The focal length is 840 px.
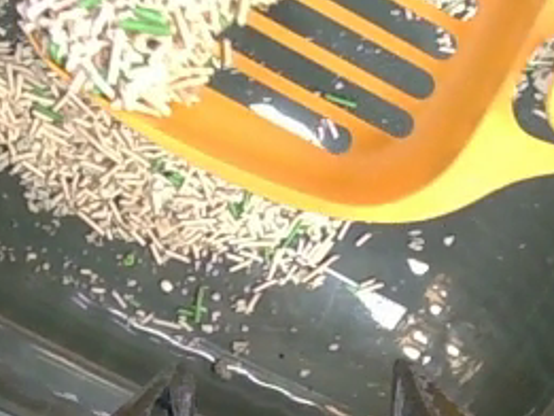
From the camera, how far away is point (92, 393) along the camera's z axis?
222 millimetres

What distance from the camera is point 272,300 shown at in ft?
1.046

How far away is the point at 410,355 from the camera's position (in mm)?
339

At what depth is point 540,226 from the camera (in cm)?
34.7

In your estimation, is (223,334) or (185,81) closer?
(185,81)

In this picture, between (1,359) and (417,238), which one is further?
(417,238)

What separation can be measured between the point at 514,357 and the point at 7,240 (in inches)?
8.34

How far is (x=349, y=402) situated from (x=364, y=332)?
3.0cm

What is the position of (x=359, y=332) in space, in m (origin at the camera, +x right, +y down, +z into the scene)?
(0.033, 0.050, 0.332)

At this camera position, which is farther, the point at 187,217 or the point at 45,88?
the point at 187,217

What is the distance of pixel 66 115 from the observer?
28.5cm

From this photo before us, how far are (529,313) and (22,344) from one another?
8.91 inches

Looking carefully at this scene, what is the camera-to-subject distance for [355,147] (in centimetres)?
21.0

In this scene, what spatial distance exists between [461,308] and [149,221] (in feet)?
0.441

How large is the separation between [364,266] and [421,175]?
136 mm

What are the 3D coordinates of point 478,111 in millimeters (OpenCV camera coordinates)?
(46, -22, 190)

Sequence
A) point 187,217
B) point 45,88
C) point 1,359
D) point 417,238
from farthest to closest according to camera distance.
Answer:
point 417,238 > point 187,217 > point 45,88 > point 1,359

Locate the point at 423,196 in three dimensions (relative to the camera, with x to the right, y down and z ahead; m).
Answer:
(0.033, -0.002, 0.190)

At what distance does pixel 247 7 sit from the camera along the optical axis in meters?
0.210

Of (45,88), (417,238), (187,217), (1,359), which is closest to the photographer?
(1,359)

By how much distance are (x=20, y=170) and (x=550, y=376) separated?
9.22 inches

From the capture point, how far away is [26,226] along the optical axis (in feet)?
0.950

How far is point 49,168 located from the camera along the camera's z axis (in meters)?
0.288
